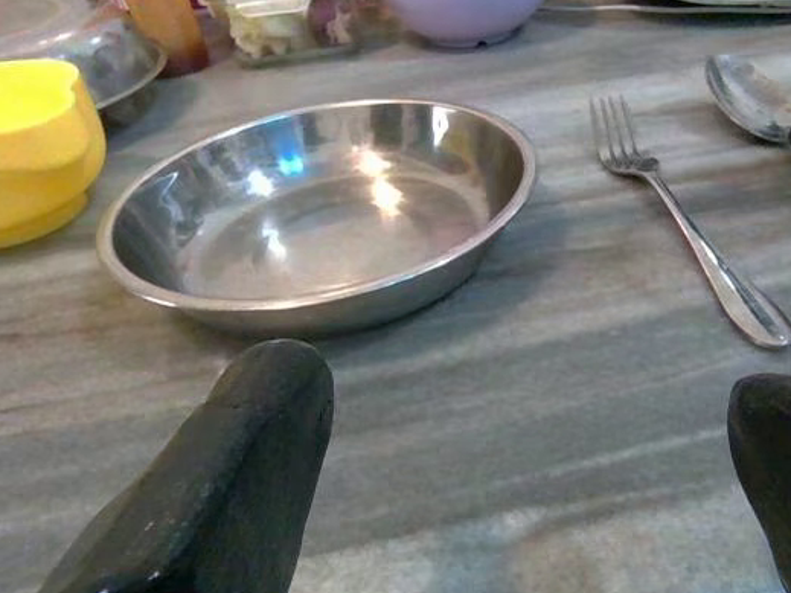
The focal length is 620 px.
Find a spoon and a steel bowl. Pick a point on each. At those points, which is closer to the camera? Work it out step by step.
Spoon: at (755, 102), depth ≈ 31.8 cm
Steel bowl: at (319, 218), depth ≈ 27.0 cm
Comparison: 27.0 < 31.8
Closer: steel bowl
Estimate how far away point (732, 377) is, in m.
0.19
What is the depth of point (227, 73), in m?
0.46
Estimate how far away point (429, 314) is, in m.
0.22
